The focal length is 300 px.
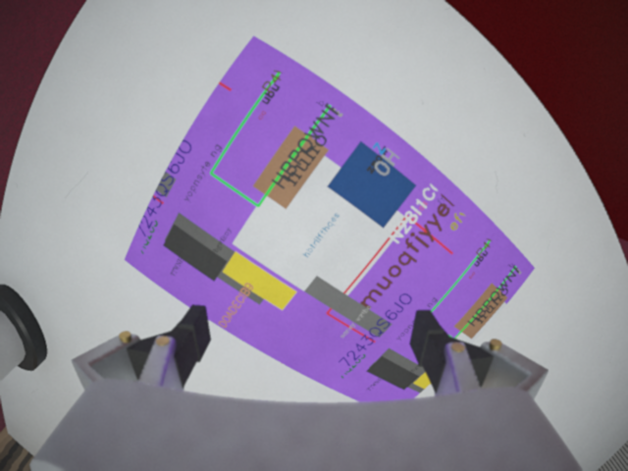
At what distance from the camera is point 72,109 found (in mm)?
142

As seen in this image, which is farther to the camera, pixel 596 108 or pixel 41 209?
pixel 596 108

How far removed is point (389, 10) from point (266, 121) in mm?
94

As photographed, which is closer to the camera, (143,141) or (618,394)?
(143,141)

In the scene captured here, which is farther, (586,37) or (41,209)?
(586,37)

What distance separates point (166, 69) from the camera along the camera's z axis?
139mm

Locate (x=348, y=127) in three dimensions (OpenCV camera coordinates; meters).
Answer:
(0.016, -0.049, 0.131)

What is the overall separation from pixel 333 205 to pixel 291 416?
4.18 inches

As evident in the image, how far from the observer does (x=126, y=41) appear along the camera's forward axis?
132 millimetres

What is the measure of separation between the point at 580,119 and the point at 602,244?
555 mm

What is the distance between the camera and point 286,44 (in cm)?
13.7

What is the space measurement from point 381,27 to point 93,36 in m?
0.18

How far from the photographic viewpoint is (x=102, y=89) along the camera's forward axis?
0.460ft

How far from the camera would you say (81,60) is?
5.24 inches

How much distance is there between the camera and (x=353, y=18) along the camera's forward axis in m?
0.13

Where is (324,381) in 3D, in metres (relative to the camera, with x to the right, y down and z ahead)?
(0.006, 0.089, 0.171)

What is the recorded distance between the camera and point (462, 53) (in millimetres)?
136
